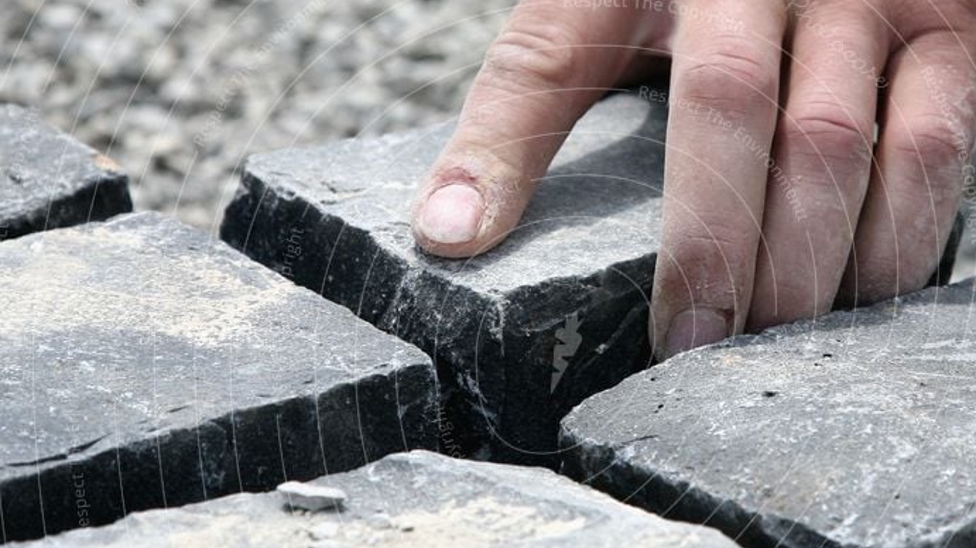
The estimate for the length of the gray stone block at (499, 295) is 135 mm.
